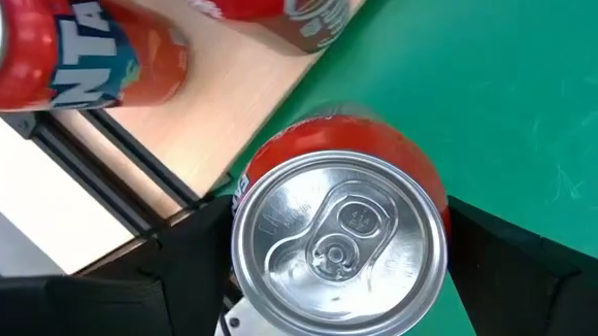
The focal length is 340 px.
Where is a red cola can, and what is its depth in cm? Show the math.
Location: (340, 231)
Edge pixels: (235, 219), (449, 223)
Apparent size = sqrt((449 - 235)**2 + (223 - 219)**2) = 214 px
Real size ~ 5.5 cm
Depth = focal length * real size / apparent size = 340 * 5.5 / 214 = 8.7 cm
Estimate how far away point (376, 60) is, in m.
0.259
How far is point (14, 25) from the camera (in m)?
0.115
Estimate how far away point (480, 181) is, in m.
0.261
